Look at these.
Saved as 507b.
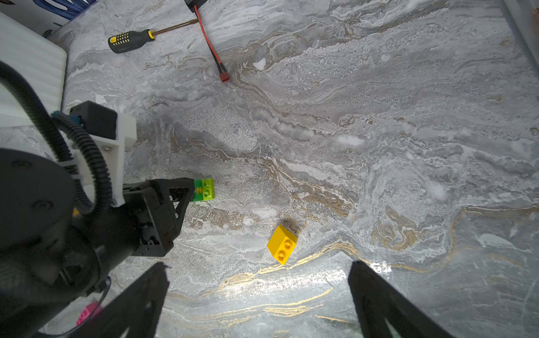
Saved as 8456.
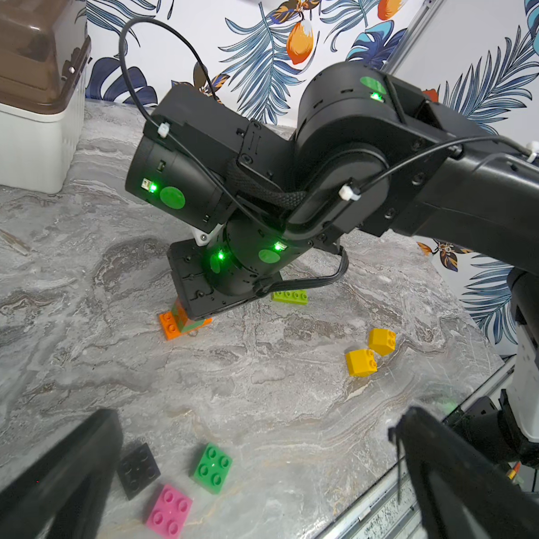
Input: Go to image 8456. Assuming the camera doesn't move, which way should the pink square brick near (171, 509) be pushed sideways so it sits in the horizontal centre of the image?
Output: right
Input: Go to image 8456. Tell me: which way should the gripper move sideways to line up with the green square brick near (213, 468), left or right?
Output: left
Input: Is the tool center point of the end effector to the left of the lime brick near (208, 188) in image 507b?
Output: no
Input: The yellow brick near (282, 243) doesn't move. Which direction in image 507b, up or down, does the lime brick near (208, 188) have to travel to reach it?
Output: down
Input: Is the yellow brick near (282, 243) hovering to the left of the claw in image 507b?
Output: no
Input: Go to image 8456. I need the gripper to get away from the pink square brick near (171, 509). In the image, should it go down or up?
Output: up
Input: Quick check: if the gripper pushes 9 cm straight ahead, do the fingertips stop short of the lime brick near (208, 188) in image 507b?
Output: yes
